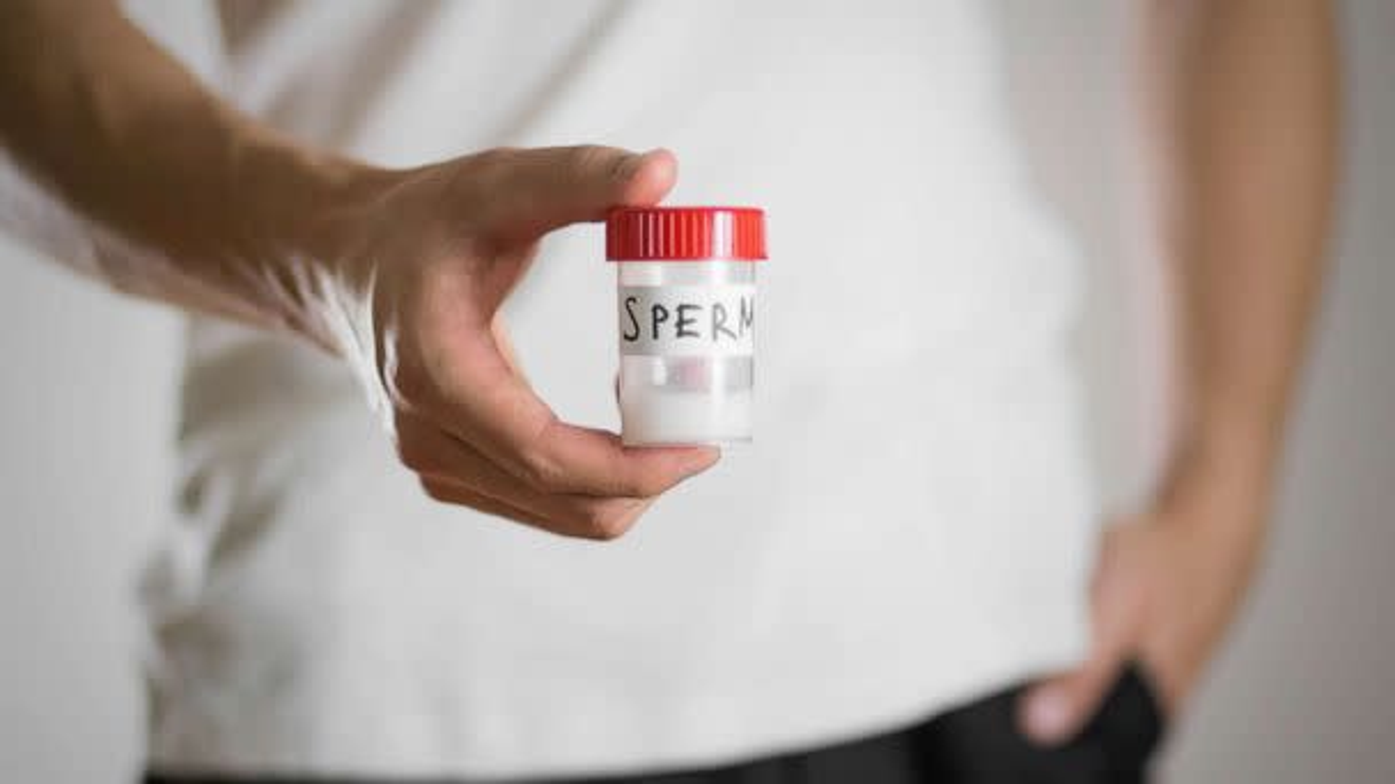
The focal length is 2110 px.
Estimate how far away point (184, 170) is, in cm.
67.6
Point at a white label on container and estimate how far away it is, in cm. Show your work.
Pixel: (687, 319)
Edge pixels: (620, 322), (753, 319)
Size in the image = sqrt((753 - 620)**2 + (322 - 319)**2) = 133 px
Physical size ~ 3.8 cm
Depth = focal length * physical size / size in the image = 2110 * 3.8 / 133 = 60.3 cm
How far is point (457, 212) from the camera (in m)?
0.591
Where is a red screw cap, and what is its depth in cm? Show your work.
Pixel: (684, 234)
Edge pixels: (606, 234), (765, 232)
Size in the image = sqrt((765 - 606)**2 + (234 - 232)**2) = 159 px
Physical size ~ 4.5 cm
Depth = focal length * physical size / size in the image = 2110 * 4.5 / 159 = 59.7 cm
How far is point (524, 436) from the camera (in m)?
0.603
